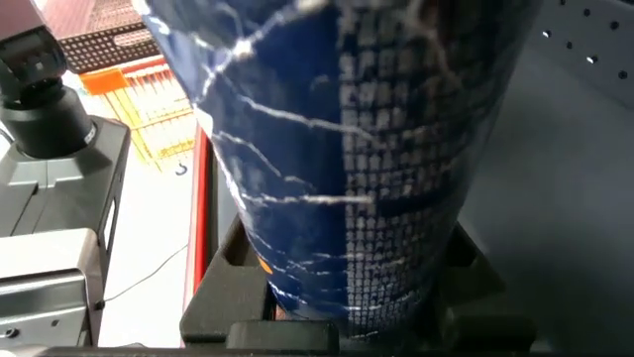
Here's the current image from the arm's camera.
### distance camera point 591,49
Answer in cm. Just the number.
24.3

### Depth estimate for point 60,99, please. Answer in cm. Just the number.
38.7

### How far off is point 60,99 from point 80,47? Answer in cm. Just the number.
27.5

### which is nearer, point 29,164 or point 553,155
point 553,155

